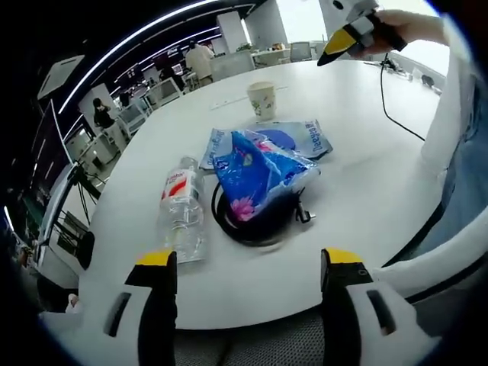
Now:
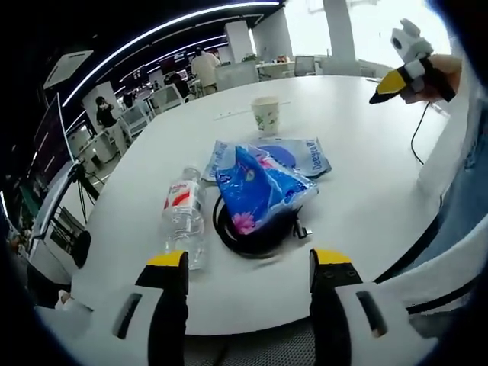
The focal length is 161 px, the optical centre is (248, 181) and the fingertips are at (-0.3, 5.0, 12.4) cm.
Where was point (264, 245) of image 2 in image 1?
[266, 232]
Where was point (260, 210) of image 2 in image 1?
[259, 194]
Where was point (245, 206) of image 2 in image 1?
[243, 191]
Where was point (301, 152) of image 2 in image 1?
[300, 134]
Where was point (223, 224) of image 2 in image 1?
[223, 212]
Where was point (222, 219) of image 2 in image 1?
[221, 207]
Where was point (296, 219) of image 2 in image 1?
[298, 202]
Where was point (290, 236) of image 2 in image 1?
[293, 221]
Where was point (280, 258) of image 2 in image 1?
[283, 245]
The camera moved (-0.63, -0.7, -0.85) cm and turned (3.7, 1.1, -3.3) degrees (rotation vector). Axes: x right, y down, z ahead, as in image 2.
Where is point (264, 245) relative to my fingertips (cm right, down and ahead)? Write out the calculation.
Match in image 1: (266, 232)
Lens distortion: small
Corrected for the turn = (266, 232) rotated by (-3.7, -1.1, 3.3) degrees = (260, 244)
Parallax in x = 260 - 264 = -4 px, too small to triangulate
Depth ≈ 17.1 cm
Right of the camera ≈ 1.8 cm
Down from the camera ≈ 7.3 cm
Offset = (right, down, depth) - fingertips = (1.8, 7.3, 17.1) - (-0.3, 5.0, 12.4) = (2.1, 2.3, 4.7) cm
Between the fingers? no
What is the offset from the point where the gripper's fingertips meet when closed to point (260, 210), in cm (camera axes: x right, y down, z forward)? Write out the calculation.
Match in image 1: (259, 194)
Lens distortion: small
Corrected for the turn = (259, 194) rotated by (-3.7, -1.1, 3.3) degrees = (255, 205)
Parallax in x = 255 - 260 = -5 px, too small to triangulate
Depth ≈ 17.9 cm
Right of the camera = (x - centre x) · depth / focal length = (260 - 248) · 17.9 / 161 = 1.3 cm
Down from the camera = (y - centre y) · depth / focal length = (210 - 181) · 17.9 / 161 = 3.2 cm
Offset = (right, down, depth) - fingertips = (1.3, 3.2, 17.9) - (-0.3, 5.0, 12.4) = (1.6, -1.8, 5.5) cm
Between the fingers? no
